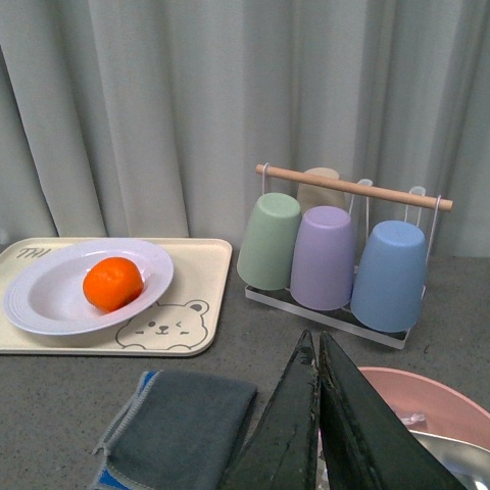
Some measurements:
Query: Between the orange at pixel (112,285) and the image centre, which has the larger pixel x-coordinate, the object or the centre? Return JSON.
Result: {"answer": "the centre"}
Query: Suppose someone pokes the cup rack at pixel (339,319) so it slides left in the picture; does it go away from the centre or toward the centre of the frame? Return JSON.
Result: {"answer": "toward the centre"}
